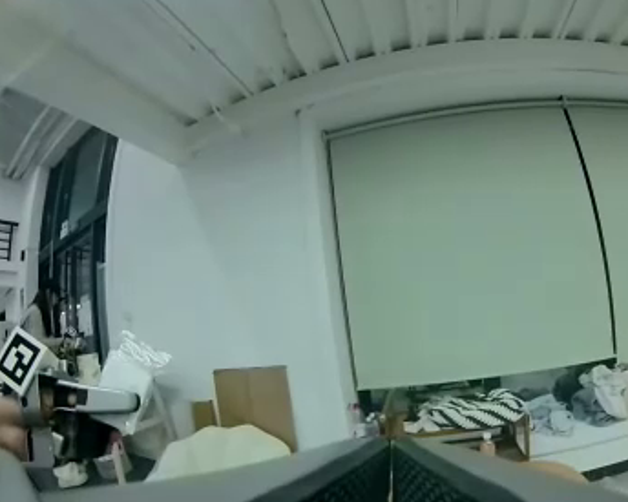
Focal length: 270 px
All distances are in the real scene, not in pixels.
Prompt: What is the distance between pixel 464,128 and pixel 482,252, measured point to point?
Response: Approximately 89 cm.

Prompt: depth from camera for pixel 251,340
Response: Approximately 186 cm.

Prompt: Depth to pixel 464,128, please.
Response: Approximately 169 cm.

Prompt: depth of pixel 218,378
Response: Approximately 191 cm.

